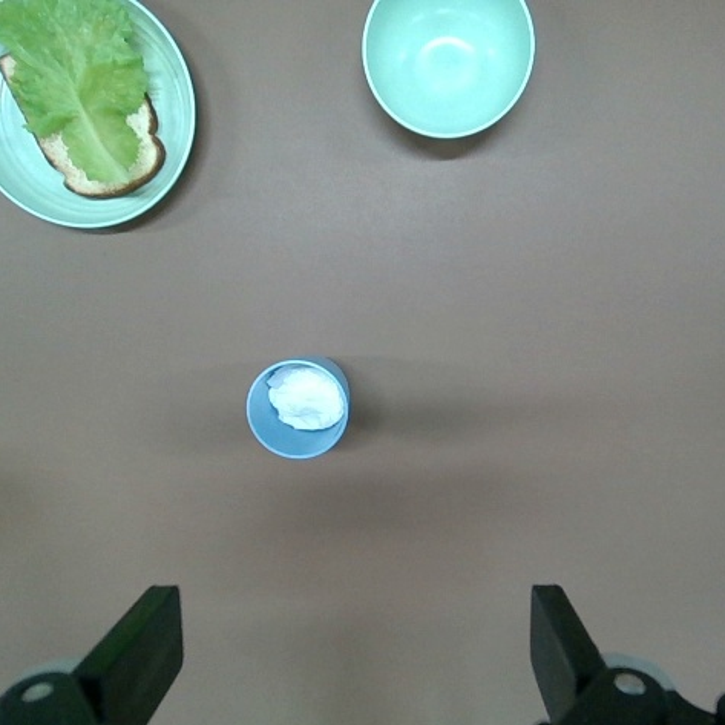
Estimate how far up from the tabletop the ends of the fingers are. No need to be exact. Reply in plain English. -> The fingertips are 0.40 metres off the tabletop.
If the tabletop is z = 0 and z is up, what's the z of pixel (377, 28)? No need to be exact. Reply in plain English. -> Relative to the tabletop, the height of pixel (377, 28) is 0.03 metres.
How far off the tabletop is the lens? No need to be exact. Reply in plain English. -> The lens's height over the tabletop is 0.55 metres.
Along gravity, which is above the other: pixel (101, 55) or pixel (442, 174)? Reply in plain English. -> Of pixel (101, 55) and pixel (442, 174), pixel (101, 55) is higher.
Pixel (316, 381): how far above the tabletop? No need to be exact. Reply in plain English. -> Relative to the tabletop, the height of pixel (316, 381) is 0.05 metres.
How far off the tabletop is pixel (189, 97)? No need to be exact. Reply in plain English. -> Relative to the tabletop, the height of pixel (189, 97) is 0.02 metres.
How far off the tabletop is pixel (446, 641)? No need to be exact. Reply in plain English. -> Pixel (446, 641) is 0.00 metres above the tabletop.
